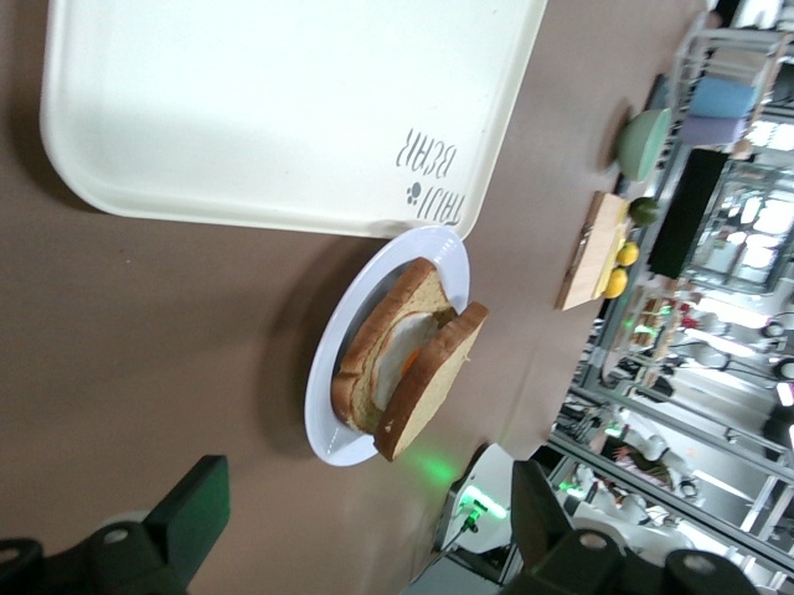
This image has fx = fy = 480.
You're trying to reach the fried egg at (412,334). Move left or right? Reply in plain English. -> Easy: right.
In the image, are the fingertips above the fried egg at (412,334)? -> No.
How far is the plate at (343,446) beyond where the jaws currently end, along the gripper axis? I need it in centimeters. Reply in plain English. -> Roughly 22.7 cm.
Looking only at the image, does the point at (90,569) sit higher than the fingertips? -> No.
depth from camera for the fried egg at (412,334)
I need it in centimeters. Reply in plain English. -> Close to 39.4 cm.
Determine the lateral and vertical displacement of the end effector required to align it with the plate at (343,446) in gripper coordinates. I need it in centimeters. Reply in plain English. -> It's 3.8 cm left and 7.7 cm down in the gripper's frame.
